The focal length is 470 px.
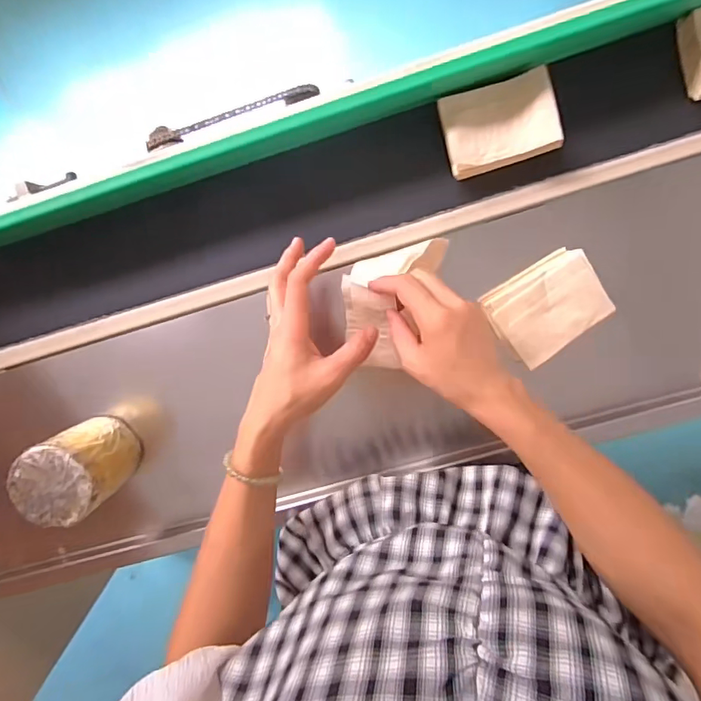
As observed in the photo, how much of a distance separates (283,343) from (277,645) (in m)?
0.218

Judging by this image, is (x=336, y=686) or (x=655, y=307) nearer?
(x=336, y=686)

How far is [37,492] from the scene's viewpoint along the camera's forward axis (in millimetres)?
441

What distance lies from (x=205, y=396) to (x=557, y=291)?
0.579 metres

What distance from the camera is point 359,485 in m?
0.452

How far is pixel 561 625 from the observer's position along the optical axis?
24.8 centimetres

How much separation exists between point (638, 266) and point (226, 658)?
1.035 meters

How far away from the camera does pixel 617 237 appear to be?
1020 millimetres

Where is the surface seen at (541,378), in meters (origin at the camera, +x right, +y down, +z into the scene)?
(0.439, 0.064, 1.081)

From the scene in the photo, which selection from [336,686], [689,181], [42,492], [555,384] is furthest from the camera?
[555,384]

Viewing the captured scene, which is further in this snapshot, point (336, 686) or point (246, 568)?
point (246, 568)

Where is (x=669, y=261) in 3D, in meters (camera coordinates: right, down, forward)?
(0.630, -0.175, 0.930)

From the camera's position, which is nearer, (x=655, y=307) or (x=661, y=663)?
(x=661, y=663)

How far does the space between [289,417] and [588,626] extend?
0.784ft

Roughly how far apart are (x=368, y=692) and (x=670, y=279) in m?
0.984

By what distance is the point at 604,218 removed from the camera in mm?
1033

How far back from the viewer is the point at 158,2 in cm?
150.6

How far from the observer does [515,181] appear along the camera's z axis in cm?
46.5

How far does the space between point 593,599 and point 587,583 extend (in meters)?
0.011

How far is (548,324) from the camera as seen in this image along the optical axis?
0.468m

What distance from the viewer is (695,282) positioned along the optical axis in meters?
0.884

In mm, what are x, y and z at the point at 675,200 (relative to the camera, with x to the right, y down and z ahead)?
(615, -283, 889)

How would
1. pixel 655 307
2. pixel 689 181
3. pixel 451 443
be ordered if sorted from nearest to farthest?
pixel 451 443 → pixel 689 181 → pixel 655 307
